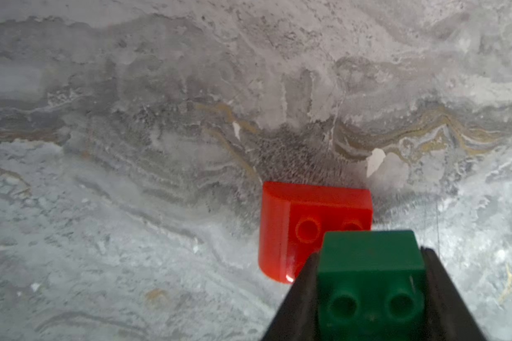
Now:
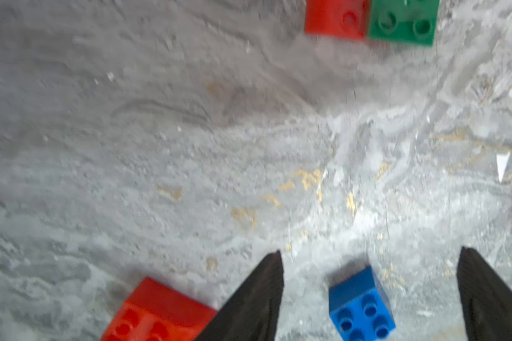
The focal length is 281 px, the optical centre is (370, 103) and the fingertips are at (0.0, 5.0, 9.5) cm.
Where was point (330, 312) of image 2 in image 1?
out of view
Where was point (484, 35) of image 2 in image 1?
[503, 213]
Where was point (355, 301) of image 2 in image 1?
out of view
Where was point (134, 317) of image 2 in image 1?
out of view
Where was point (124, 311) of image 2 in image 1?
out of view
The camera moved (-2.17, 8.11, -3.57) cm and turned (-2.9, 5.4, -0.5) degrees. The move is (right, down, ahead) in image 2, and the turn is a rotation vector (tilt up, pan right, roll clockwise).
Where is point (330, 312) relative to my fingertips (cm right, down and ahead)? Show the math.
Match in image 1: out of view, so can't triangulate
Depth by eye ≈ 16.5 cm
Right of the camera ≈ -2.4 cm
Down from the camera ≈ 11.5 cm
From the fingertips = (right, down, depth) - fingertips = (-2.4, 11.5, 16.5) - (0.0, 5.0, 9.5) = (-2.4, 6.5, 7.0) cm
Between the fingers? no
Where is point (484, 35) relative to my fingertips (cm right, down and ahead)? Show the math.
Match in image 1: (503, 213)
Lens distortion: small
Without the rotation = (503, 213) rotated by (2.9, -5.4, 0.5) degrees = (469, 194)
Disparity in y = 194 - 35 = 159 px
Pixels from centre = 194 - 103 = 91 px
Depth = (focal length × move down - pixels from centre × move ahead) / disparity = (281 × 8.11 - 91 × (-3.57)) / 159 = (2278.91 - (-324.87)) / 159 = 2603.78 / 159 = 16.4 cm
Right of the camera ≈ 6.7 cm
Down from the camera ≈ -3.7 cm
From the fingertips = (right, down, depth) - fingertips = (6.7, -3.7, 16.4) - (0.0, 5.0, 9.5) = (6.7, -8.7, 6.9) cm
Between the fingers? no
